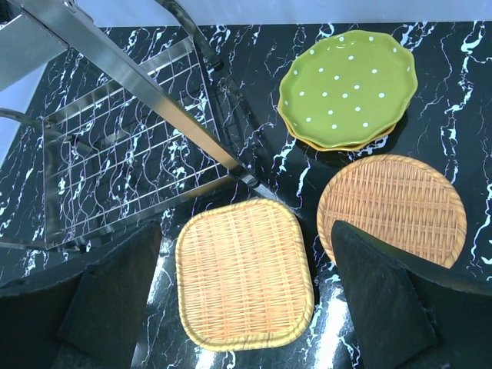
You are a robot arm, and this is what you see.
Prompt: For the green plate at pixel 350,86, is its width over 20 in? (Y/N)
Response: N.

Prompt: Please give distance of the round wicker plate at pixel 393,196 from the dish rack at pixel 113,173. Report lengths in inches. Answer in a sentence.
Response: The vector from the round wicker plate at pixel 393,196 to the dish rack at pixel 113,173 has a length of 20.4 in.

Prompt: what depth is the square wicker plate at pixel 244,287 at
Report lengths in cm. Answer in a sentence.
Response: From the viewpoint of this photo, the square wicker plate at pixel 244,287 is 43.4 cm away.

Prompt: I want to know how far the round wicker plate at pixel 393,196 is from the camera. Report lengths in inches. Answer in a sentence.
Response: The distance between the lens and the round wicker plate at pixel 393,196 is 15.6 in.

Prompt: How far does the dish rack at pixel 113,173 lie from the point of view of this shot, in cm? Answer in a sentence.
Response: From where the picture was taken, the dish rack at pixel 113,173 is about 61.2 cm away.

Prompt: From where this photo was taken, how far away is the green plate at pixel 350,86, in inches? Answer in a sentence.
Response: Seen from the camera, the green plate at pixel 350,86 lies at a depth of 17.7 in.

